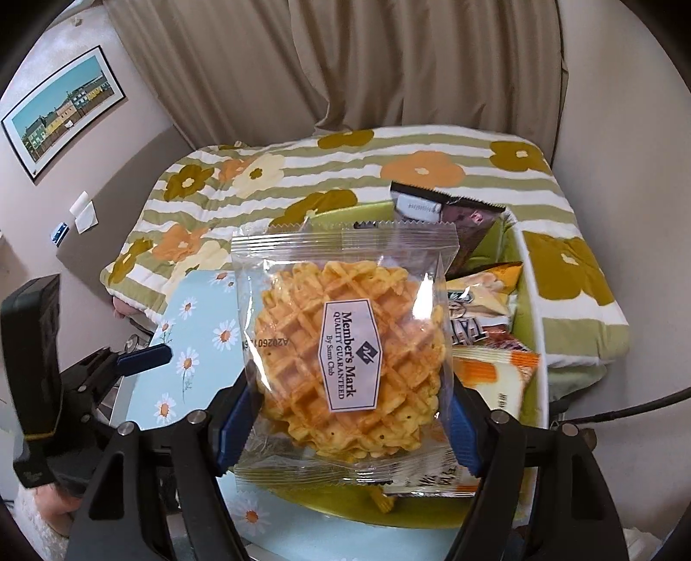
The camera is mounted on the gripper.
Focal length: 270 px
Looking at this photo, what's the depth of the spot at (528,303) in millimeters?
182 mm
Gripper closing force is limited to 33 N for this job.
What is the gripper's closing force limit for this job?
33 N
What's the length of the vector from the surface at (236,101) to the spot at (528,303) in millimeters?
1612 mm
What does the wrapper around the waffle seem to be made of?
It seems to be made of thin, clear plastic.
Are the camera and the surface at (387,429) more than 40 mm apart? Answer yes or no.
yes
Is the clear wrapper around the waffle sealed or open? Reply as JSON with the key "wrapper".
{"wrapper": "sealed"}
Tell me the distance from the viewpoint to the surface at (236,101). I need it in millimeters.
1096 mm
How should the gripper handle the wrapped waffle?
Gently, so it doesn't crumble.
